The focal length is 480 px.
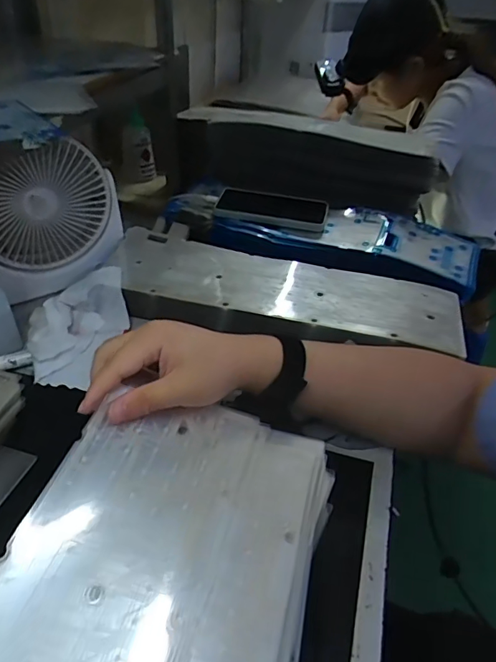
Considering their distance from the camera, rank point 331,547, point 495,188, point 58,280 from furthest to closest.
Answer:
point 495,188 > point 58,280 > point 331,547

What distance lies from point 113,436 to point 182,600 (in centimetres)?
12.7

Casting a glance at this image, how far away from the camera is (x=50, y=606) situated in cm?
27.9

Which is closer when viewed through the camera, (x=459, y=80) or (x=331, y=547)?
(x=331, y=547)

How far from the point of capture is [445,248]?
2.270ft

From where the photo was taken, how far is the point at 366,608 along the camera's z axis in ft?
1.116

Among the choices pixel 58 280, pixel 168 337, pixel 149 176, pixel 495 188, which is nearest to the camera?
pixel 168 337

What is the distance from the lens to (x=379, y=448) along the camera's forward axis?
0.446 meters

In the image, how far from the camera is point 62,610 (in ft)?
0.913

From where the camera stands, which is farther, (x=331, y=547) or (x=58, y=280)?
(x=58, y=280)

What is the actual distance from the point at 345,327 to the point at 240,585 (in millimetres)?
304

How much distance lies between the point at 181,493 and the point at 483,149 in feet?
3.560

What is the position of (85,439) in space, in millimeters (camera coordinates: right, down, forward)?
(-119, 80, 350)

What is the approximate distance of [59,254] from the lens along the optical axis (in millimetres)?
631

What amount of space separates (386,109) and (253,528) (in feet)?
4.479

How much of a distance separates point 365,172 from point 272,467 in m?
0.566

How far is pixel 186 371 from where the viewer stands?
1.219 ft

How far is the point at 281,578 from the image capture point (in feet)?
0.987

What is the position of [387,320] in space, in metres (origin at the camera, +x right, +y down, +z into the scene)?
(0.157, -0.012, 0.534)

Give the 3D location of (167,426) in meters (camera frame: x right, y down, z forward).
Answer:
(-0.064, 0.076, 0.379)

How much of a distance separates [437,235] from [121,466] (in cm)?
57.3

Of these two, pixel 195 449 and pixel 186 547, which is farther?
pixel 195 449

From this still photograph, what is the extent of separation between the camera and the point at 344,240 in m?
0.685
